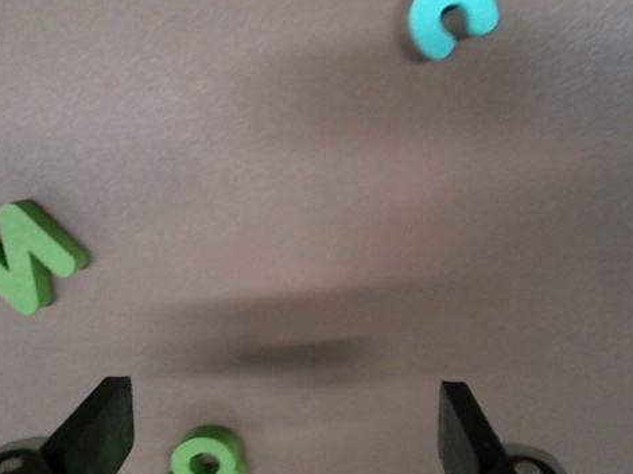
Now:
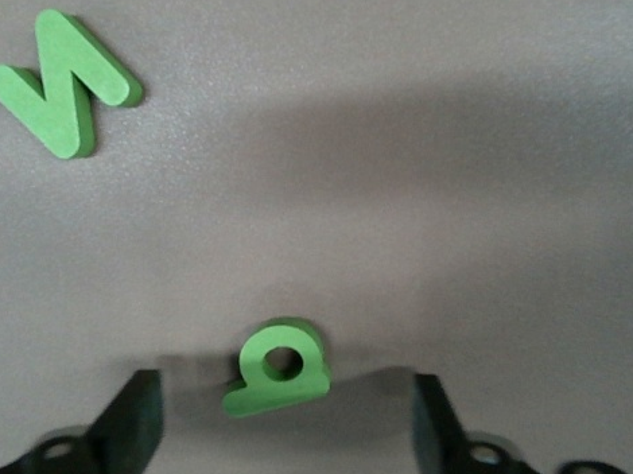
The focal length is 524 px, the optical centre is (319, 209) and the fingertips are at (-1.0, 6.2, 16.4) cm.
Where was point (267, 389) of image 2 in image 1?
out of view
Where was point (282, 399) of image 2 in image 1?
out of view
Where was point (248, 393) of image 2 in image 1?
out of view
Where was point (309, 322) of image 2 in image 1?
[227, 430]
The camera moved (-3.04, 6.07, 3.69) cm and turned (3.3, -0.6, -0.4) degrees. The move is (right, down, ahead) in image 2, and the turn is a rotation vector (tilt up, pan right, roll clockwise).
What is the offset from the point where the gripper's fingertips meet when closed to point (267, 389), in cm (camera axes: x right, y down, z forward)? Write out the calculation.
Same point in image 1: out of view, so can't triangulate
Depth ≈ 15.0 cm
Right of the camera = (x - centre x) × depth / focal length = (267 - 319) × 15.0 / 524 = -1.5 cm
Down from the camera = (y - centre y) × depth / focal length = (389 - 209) × 15.0 / 524 = 5.2 cm
From the fingertips = (right, down, depth) - fingertips = (-1.5, 5.2, 15.0) - (-1.0, 6.2, 16.4) = (-0.5, -1.0, -1.4) cm
Between the fingers? maybe
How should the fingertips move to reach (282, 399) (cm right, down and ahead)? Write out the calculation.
Same point in image 1: out of view, so can't triangulate
Depth ≈ 15.0 cm
Right of the camera = (x - centre x) × depth / focal length = (282 - 319) × 15.0 / 524 = -1.1 cm
Down from the camera = (y - centre y) × depth / focal length = (399 - 209) × 15.0 / 524 = 5.4 cm
From the fingertips = (right, down, depth) - fingertips = (-1.1, 5.4, 15.0) - (-1.0, 6.2, 16.4) = (-0.1, -0.8, -1.4) cm
Between the fingers? yes
